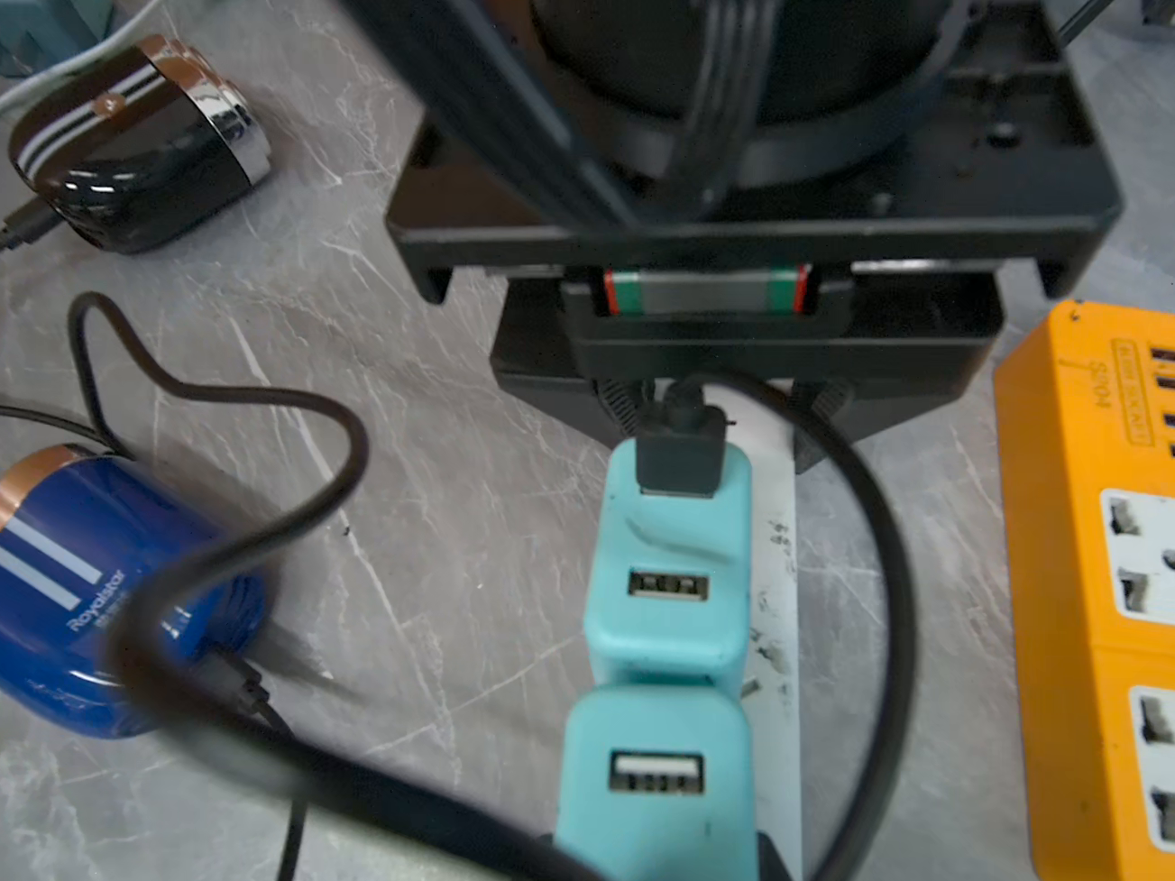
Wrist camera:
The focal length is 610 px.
How about the black shaver at 143,142, does it exceed 130 mm across? Reply YES or NO.
NO.
depth check: the orange power strip vs the black shaver at 143,142, which is farther
The black shaver.
How much distance separates the camera from the blue electric shaver at 78,591? Roughly is fine.
Around 147 mm.
Give an estimate of the distance between the blue electric shaver at 78,591 and the black shaver at 143,142. Roughly is fine.
Around 144 mm.
